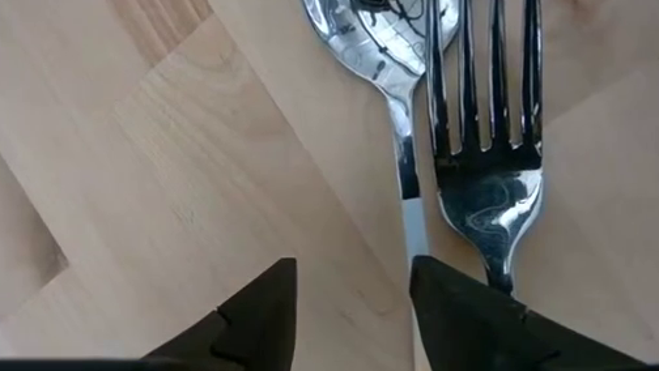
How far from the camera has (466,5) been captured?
0.329 feet

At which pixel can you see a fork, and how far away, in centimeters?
(489,160), 10.3 centimeters

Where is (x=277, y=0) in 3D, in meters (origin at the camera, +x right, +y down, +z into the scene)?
(-0.013, -0.048, 0.110)

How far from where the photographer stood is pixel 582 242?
0.329 ft

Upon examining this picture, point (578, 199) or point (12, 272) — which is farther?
point (12, 272)

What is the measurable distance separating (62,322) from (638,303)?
6.69 inches

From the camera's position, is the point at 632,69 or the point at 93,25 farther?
the point at 93,25

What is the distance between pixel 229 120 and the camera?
0.12 meters

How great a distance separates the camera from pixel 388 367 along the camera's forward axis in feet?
0.38

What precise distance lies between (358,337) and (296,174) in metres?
0.05

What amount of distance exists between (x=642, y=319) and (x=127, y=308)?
143mm

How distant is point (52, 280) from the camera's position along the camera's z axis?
138 millimetres

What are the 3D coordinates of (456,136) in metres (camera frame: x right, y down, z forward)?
(0.031, -0.012, 0.104)

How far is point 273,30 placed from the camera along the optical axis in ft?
0.37

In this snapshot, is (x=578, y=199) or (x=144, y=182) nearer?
(x=578, y=199)

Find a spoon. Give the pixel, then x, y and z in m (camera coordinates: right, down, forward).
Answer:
(377,29), at (0.011, -0.038, 0.104)

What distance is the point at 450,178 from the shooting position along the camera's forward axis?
10.5 cm

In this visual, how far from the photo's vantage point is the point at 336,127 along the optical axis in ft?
0.36

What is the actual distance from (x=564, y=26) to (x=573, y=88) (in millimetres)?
14
